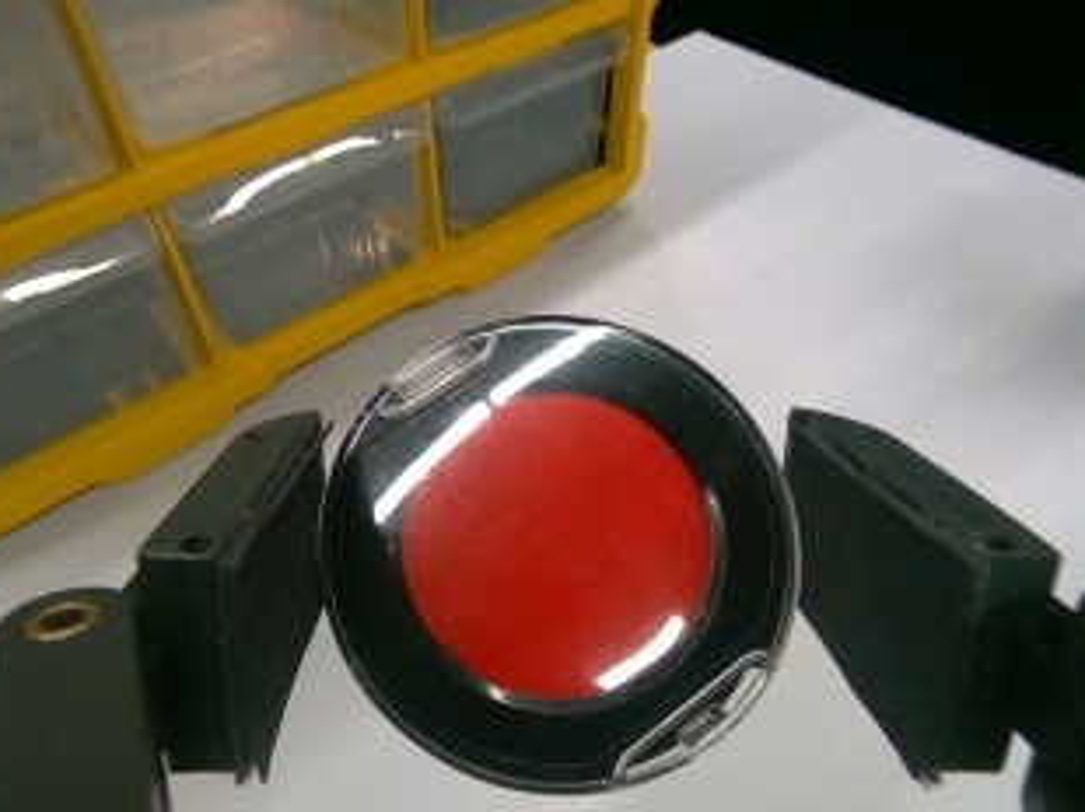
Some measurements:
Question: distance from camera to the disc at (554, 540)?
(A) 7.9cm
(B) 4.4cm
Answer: A

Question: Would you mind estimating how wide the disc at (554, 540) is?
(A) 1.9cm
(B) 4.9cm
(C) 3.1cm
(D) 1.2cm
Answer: B

